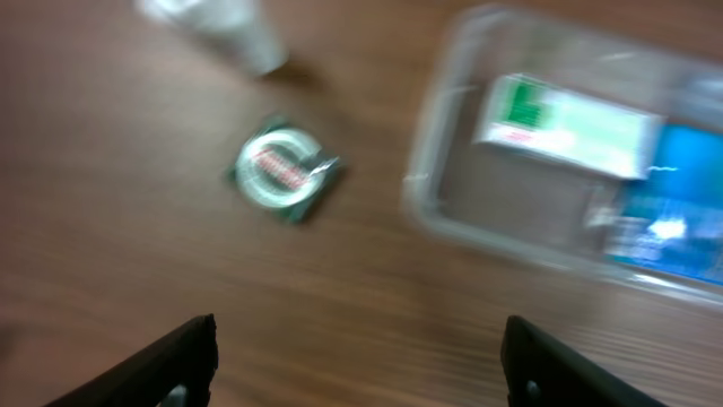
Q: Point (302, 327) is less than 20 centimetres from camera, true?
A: no
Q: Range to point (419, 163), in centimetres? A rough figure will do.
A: 31 centimetres from the camera.
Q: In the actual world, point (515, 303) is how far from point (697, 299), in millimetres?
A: My estimate is 160 millimetres.
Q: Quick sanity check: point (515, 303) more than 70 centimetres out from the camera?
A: no
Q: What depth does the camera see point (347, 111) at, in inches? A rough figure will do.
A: 12 inches.
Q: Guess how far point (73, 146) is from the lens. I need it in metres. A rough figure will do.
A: I'd say 0.30 metres.
